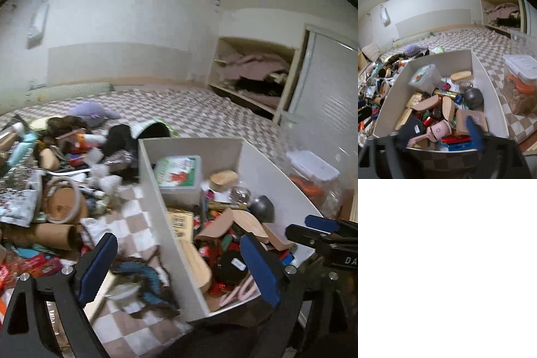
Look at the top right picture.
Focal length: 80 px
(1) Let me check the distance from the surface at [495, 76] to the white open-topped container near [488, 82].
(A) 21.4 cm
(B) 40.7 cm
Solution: A
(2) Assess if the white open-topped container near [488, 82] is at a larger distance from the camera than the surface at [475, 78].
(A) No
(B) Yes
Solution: A
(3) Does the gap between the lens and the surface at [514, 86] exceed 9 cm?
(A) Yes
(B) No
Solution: A
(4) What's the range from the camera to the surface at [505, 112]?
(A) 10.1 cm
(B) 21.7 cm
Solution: B
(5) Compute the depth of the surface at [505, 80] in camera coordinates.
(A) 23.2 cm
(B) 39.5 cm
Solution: A
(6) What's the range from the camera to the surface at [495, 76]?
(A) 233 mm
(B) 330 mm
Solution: B
